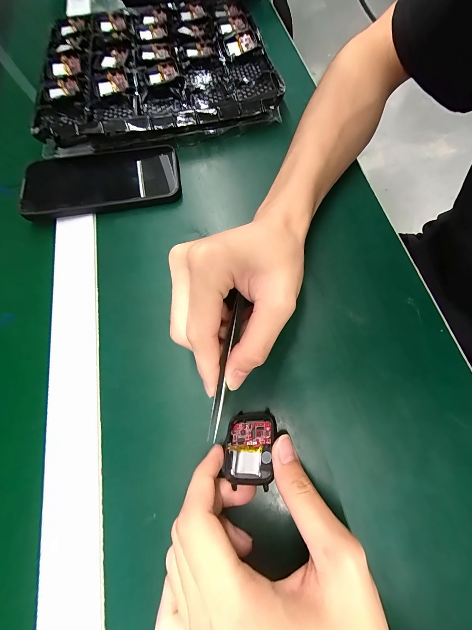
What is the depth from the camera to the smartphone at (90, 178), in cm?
28.2
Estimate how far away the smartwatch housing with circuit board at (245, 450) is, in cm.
18.3
